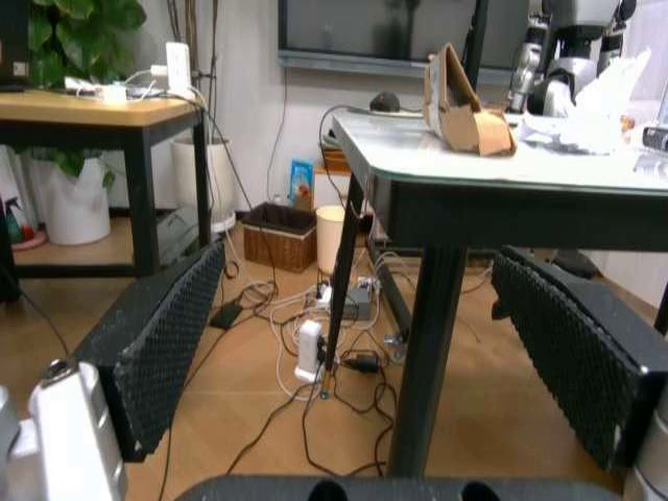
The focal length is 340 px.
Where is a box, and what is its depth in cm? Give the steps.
Pixel: (282, 229)
Endpoints: (245, 228), (316, 245)
Apparent span = sqrt((316 - 245)^2 + (245 - 228)^2) = 73 px
Actual span: about 43.8 cm
Depth = focal length * actual span / apparent span = 340 * 43.8 / 73 = 204.0 cm
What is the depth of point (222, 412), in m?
1.154
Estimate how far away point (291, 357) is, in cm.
141.0
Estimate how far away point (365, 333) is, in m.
1.578
